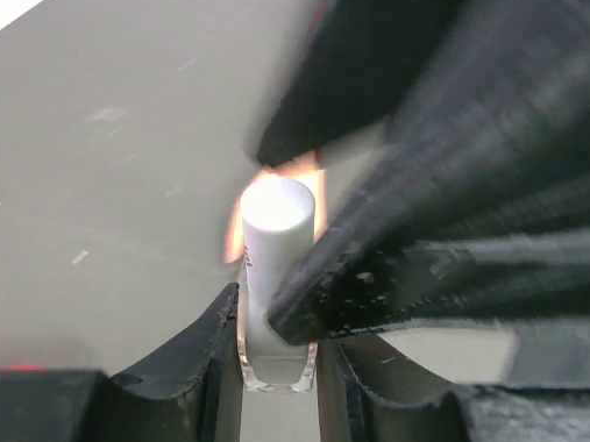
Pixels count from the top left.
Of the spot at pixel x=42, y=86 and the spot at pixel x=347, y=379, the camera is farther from the spot at pixel x=42, y=86.
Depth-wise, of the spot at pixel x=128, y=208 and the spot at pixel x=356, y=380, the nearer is the spot at pixel x=356, y=380.
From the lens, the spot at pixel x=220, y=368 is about 8.5 centimeters away.
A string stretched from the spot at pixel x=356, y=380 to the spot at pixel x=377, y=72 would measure 7.2 centimeters.
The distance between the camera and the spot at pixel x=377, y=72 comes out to 11.1 centimeters.
